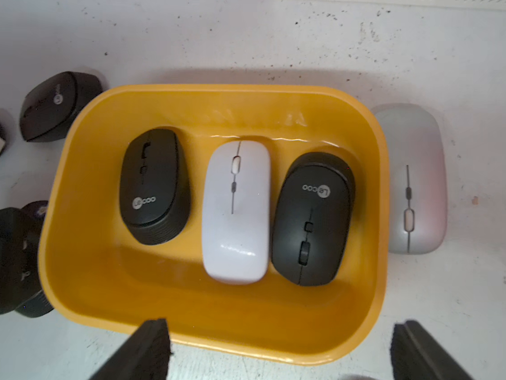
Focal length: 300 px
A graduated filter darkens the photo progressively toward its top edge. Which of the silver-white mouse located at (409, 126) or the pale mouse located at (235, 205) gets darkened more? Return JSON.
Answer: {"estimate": "the silver-white mouse"}
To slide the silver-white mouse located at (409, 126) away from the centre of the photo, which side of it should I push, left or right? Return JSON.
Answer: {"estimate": "left"}
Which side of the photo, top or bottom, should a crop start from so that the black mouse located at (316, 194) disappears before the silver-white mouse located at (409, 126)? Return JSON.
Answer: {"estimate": "bottom"}
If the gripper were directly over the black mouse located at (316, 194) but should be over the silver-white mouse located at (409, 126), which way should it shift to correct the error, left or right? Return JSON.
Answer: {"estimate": "right"}
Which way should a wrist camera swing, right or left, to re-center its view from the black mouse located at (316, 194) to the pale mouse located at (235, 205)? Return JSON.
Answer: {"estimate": "left"}
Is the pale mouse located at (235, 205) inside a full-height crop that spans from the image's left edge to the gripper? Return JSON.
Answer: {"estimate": "yes"}
